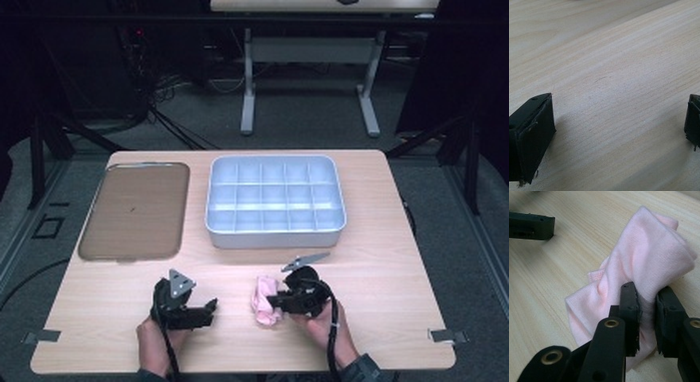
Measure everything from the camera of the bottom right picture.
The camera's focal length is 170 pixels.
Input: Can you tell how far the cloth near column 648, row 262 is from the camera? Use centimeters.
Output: Close to 8.1 cm.
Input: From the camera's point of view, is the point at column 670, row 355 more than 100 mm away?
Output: no
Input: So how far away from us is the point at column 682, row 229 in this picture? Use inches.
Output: That's 4.5 in.
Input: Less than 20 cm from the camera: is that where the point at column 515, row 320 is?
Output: yes
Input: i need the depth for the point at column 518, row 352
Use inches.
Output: Roughly 5.7 in.
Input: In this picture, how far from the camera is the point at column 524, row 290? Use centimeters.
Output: I'd estimate 15.3 cm.
